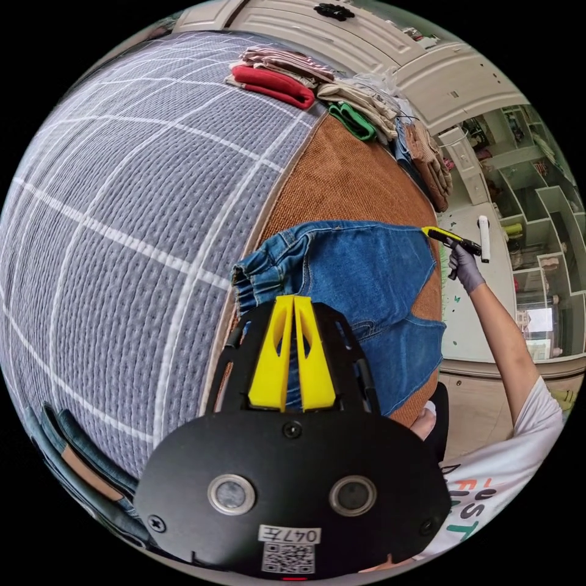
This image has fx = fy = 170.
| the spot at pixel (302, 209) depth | 26.7 cm. |
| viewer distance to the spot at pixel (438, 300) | 54.1 cm. |
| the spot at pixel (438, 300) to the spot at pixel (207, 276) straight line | 76.6 cm. |
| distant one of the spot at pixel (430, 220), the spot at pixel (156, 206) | The spot at pixel (430, 220). |
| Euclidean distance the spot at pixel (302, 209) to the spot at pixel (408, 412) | 60.3 cm. |
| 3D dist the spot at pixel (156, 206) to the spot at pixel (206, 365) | 21.1 cm. |
